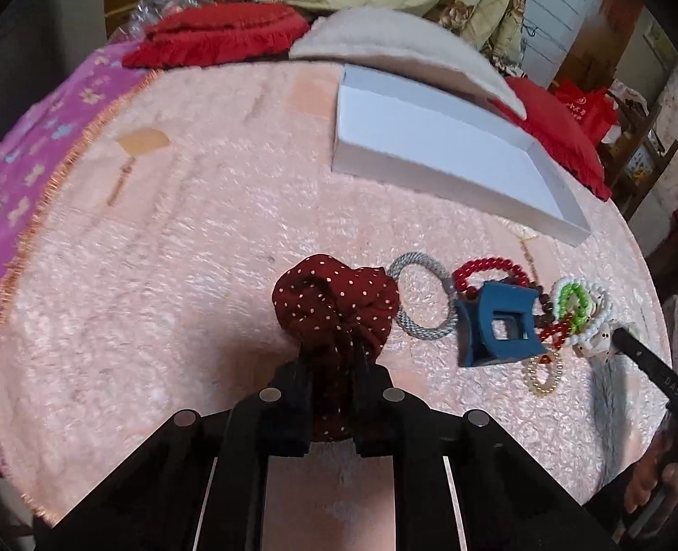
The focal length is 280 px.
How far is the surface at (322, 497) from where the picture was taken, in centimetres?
It's about 10.7 cm away.
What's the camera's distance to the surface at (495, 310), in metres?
0.155 m.
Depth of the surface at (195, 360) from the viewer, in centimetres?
12.7 cm or so.
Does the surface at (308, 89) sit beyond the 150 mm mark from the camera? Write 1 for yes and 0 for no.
1
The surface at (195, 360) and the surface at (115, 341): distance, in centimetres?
Roughly 5.4 cm.
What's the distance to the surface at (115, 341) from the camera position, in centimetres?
Maybe 11.8 cm.
